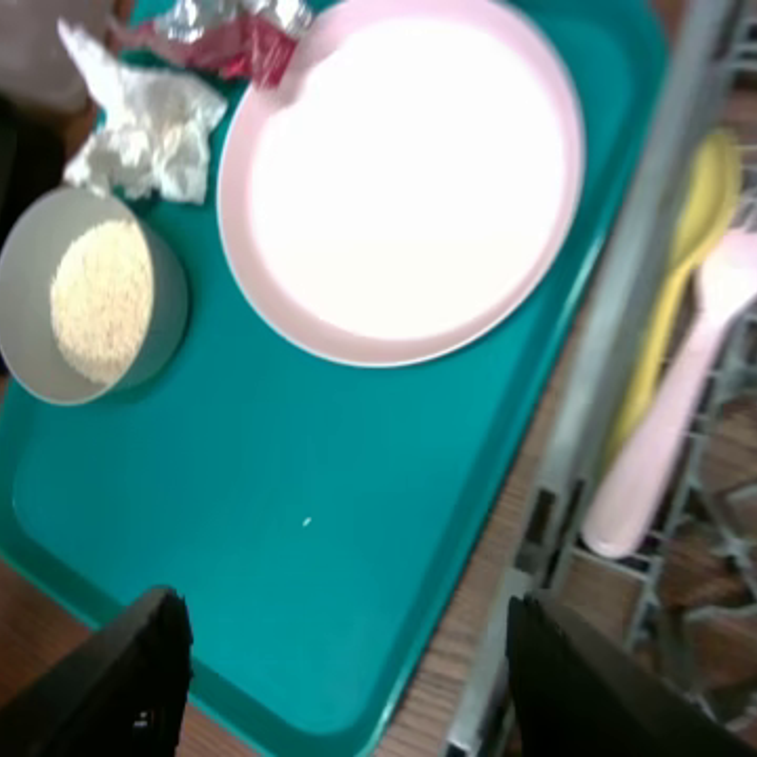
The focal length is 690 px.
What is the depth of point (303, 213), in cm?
36.5
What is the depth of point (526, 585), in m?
0.225
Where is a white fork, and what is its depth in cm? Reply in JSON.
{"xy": [739, 270], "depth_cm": 25.9}
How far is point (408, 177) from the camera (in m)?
0.344
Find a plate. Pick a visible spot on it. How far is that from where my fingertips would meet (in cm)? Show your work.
Where the fingertips would meet: pixel (345, 626), depth ≈ 9.5 cm
Plate: pixel (402, 169), depth ≈ 34.5 cm
Forward = object depth - fingertip depth = 34.5 - 9.5 = 25.0 cm
Right of the fingertips ≈ 2.8 cm
Down from the fingertips ≈ -13.9 cm
Distance = √(forward² + right² + down²) = √(25.0² + 2.8² + (-13.9)²) = 28.7 cm
